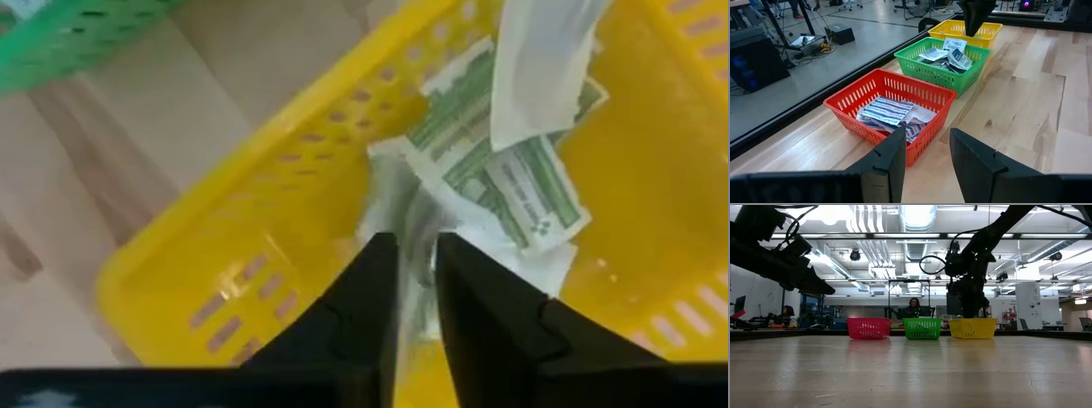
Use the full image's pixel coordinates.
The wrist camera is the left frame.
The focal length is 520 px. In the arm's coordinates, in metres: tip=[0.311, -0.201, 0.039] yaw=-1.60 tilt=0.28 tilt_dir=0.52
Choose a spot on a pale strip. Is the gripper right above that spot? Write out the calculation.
Pale strip: pixel (548, 24)
Where the gripper would land: (434, 235)
Error right in the image ~ 0.024 m
Error up in the image ~ 0.049 m
Image right, in the arm's axes = (cos(yaw), sin(yaw)) = (cos(-1.60), sin(-1.60)) = (-0.029, -1.000)
Image up, in the arm's axes = (-sin(yaw), cos(yaw)) = (1.000, -0.029)
Move = error right * image right + error up * image up = 0.024 * (-0.029, -1.000) + 0.049 * (1.000, -0.029) = (0.048, -0.025) m
New position = tip + move = (0.311, -0.201) + (0.048, -0.025) = (0.359, -0.226) m
Length of the move = sqrt(0.048**2 + (-0.025)**2) = 0.054 m
Lined up (within 0.02 m)? 0.054 >= 0.02, so no
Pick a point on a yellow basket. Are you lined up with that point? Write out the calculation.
Yellow basket: pixel (700, 95)
Where the gripper would land: (434, 235)
Error right in the image ~ 0.070 m
Error up in the image ~ 0.036 m
Image right, in the arm's axes = (cos(yaw), sin(yaw)) = (cos(-1.60), sin(-1.60)) = (-0.029, -1.000)
Image up, in the arm's axes = (-sin(yaw), cos(yaw)) = (1.000, -0.029)
Move = error right * image right + error up * image up = 0.070 * (-0.029, -1.000) + 0.036 * (1.000, -0.029) = (0.034, -0.071) m
New position = tip + move = (0.311, -0.201) + (0.034, -0.071) = (0.345, -0.272) m
Length of the move = sqrt(0.034**2 + (-0.071)**2) = 0.079 m
Lined up (within 0.02 m)? 0.079 >= 0.02, so no
